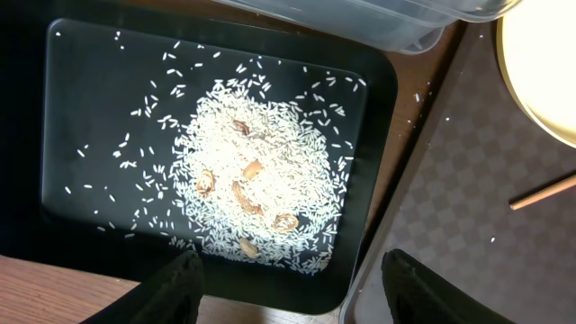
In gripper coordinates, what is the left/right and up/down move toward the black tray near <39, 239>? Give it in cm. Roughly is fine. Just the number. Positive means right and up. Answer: -20, -9
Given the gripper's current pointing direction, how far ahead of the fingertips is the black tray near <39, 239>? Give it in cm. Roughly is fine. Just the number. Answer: 11
